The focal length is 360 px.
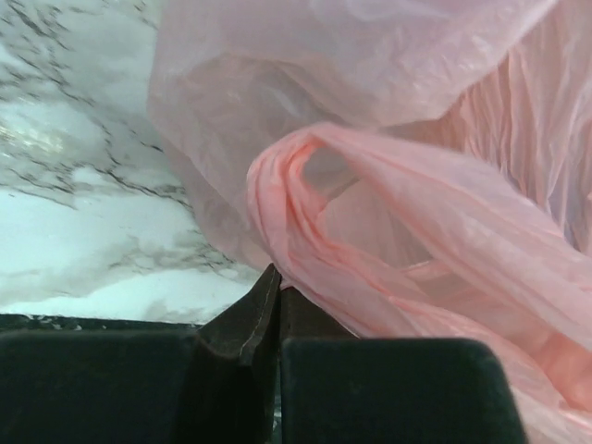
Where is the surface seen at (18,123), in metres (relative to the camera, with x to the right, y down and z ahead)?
(-0.129, -0.047, 0.165)

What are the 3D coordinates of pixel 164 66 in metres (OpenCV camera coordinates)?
(-0.065, -0.078, 0.175)

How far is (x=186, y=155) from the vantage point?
0.194m

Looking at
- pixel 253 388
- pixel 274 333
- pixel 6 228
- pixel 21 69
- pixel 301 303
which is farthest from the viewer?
pixel 6 228

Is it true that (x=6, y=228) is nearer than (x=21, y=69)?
No

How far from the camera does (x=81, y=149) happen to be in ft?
0.589

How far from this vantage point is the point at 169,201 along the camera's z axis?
0.686ft

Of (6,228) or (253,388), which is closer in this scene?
(253,388)

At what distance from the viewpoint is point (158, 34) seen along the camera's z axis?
171 mm

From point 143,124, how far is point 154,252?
7.6 centimetres

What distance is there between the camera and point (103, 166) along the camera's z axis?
187mm

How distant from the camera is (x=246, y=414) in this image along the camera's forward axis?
6.2cm

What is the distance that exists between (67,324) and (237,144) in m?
0.151

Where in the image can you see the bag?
(388, 231)

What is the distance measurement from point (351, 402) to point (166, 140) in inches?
7.40

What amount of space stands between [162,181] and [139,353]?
0.185 metres

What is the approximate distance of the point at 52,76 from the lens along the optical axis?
162 millimetres

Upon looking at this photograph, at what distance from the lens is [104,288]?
0.216m
